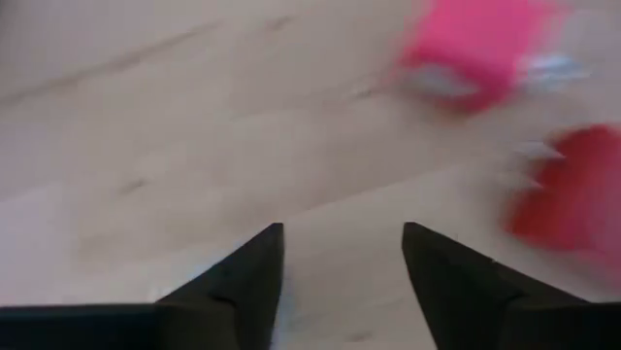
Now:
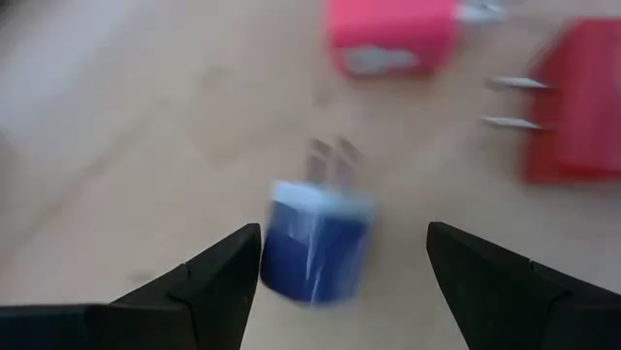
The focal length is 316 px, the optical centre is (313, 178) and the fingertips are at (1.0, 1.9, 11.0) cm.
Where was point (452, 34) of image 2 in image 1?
[513, 90]
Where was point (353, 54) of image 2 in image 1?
[424, 71]
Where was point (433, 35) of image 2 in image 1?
[495, 83]
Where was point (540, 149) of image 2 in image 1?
[537, 207]
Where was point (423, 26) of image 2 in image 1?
[494, 73]
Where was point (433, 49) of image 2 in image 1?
[491, 94]
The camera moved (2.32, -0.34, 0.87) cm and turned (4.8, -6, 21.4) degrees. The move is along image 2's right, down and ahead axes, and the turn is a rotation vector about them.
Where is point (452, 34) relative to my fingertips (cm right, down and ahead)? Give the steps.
Same point in image 1: (513, 90)
Lens distortion: small
Without the rotation = (513, 90) rotated by (-4.8, 6, -21.4) degrees = (511, 37)
Shift in x = 511 - 452 = 59 px
Pixels from centre = 511 - 313 = 198 px
Depth = (focal length * move right - pixels from centre * move ahead) / shift = (316 * 2.32 - 198 * 0.87) / 59 = (733.12 - 172.26) / 59 = 560.86 / 59 = 9.5 cm
Right of the camera = (x - centre x) * depth / focal length = (452 - 313) * 9.5 / 316 = 4.2 cm
Down from the camera = (y - centre y) * depth / focal length = (34 - 178) * 9.5 / 316 = -4.3 cm
From the fingertips = (right, down, depth) - fingertips = (4.2, -4.3, 9.5) - (1.0, 1.9, 11.0) = (3.2, -6.2, -1.5) cm
If I closed now, would that point be between the fingertips? no
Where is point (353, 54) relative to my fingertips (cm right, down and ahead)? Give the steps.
Same point in image 1: (424, 71)
Lens distortion: small
Without the rotation = (424, 71) rotated by (-4.8, 6, -21.4) degrees = (415, 57)
Shift in x = 415 - 353 = 62 px
Pixels from centre = 415 - 313 = 102 px
Depth = (focal length * move right - pixels from centre * move ahead) / shift = (316 * 2.32 - 102 * 0.87) / 62 = (733.12 - 88.74) / 62 = 644.38 / 62 = 10.4 cm
Right of the camera = (x - centre x) * depth / focal length = (353 - 313) * 10.4 / 316 = 1.3 cm
Down from the camera = (y - centre y) * depth / focal length = (54 - 178) * 10.4 / 316 = -4.1 cm
From the fingertips = (right, down, depth) - fingertips = (1.3, -4.1, 10.4) - (1.0, 1.9, 11.0) = (0.3, -6.0, -0.6) cm
If I closed now, would that point be between the fingertips? no
